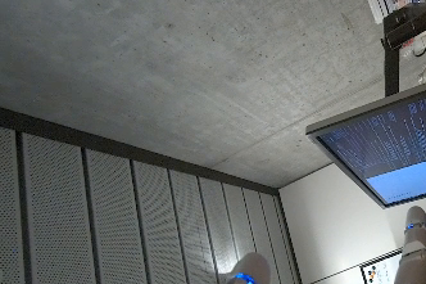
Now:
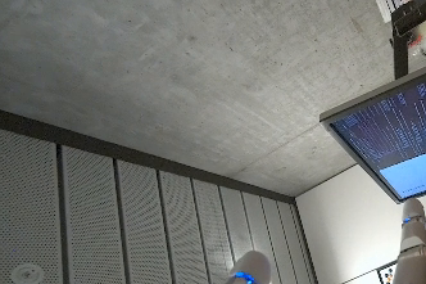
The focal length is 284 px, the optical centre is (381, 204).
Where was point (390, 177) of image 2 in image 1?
[377, 185]
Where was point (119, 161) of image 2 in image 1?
[88, 150]
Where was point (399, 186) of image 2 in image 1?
[385, 193]
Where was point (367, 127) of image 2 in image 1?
[355, 140]
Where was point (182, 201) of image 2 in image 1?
[158, 193]
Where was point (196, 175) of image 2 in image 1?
[173, 165]
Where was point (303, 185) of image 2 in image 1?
[287, 177]
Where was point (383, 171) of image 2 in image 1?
[369, 180]
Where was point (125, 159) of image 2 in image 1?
[94, 149]
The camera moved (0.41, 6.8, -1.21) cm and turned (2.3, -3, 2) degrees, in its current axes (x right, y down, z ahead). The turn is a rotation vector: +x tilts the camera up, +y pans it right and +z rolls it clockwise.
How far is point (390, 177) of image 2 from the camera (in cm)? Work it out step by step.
Same point in image 1: (377, 185)
Lens distortion: small
Corrected for the turn = (377, 185) rotated by (-2.3, 3, -2) degrees = (391, 196)
Shift in y = 196 - 177 = 19 px
Pixels from centre = 196 - 204 = -8 px
Depth = (focal length * move down - pixels from centre * move ahead) / shift = (284 * 6.8 - (-8) * (-1.21)) / 19 = (1931.2 - 9.68) / 19 = 1921.52 / 19 = 101.1 cm
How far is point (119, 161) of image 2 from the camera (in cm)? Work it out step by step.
Same point in image 1: (88, 150)
Lens distortion: small, but non-square pixels can throw off triangulation
Estimated depth ≈ 140.4 cm
